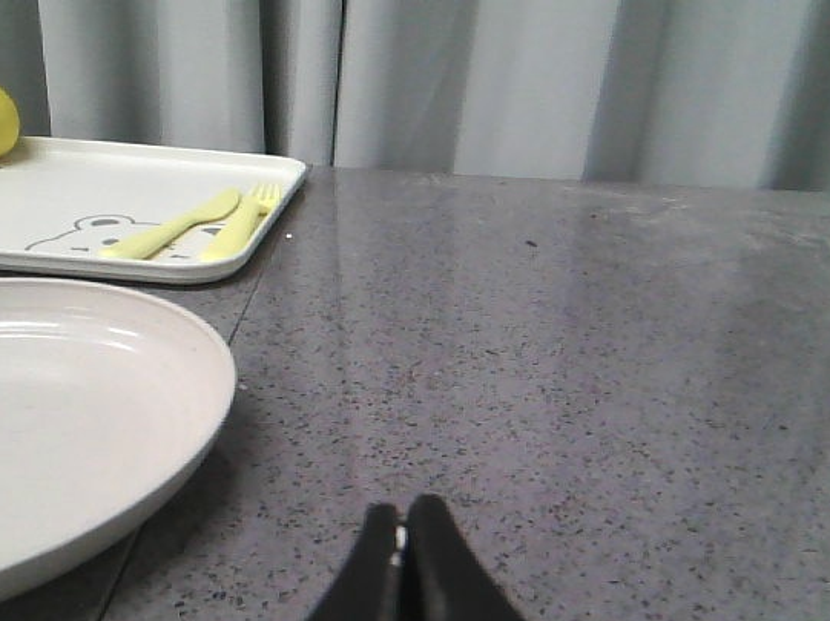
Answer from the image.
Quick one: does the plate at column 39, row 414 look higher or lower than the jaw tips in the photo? higher
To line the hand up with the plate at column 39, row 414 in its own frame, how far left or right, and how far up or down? left: 0.14 metres and down: 0.05 metres
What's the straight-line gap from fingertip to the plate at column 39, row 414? 0.22 metres
